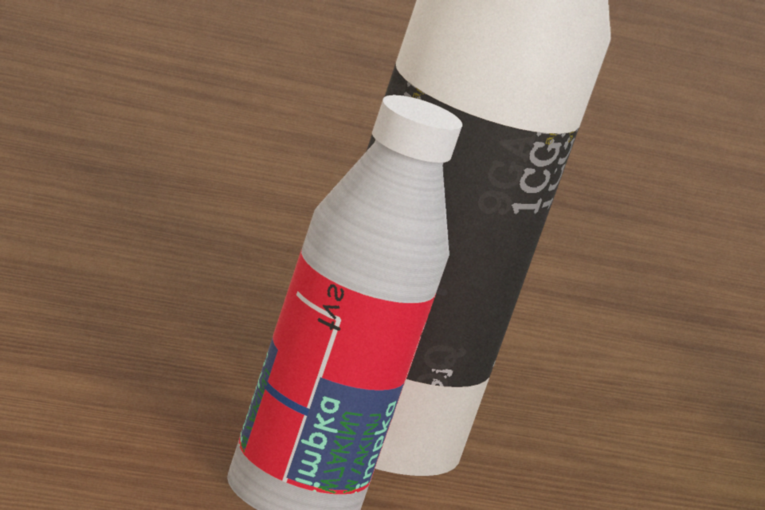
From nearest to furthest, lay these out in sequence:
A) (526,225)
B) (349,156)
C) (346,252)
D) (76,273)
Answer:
(346,252) < (526,225) < (76,273) < (349,156)

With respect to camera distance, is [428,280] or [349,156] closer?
[428,280]

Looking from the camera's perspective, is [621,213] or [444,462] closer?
[444,462]

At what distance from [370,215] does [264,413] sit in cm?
8.8

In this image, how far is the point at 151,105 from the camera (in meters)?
1.468

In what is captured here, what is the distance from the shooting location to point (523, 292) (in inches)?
54.29

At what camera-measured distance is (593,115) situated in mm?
1724

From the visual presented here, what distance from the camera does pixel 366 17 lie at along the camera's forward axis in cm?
177.0

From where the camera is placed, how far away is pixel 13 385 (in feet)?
3.576

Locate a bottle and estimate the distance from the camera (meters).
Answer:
[351,320], 1.026 meters

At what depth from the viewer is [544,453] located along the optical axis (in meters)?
1.195

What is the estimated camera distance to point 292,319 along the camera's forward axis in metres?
1.039

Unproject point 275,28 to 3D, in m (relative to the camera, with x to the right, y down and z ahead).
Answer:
(-0.063, -0.134, 1.681)

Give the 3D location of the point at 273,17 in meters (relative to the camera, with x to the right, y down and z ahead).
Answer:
(-0.065, -0.142, 1.703)

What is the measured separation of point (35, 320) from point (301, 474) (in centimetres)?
16.5

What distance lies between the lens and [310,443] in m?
1.042

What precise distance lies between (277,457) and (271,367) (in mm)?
33

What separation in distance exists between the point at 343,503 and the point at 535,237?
137 millimetres
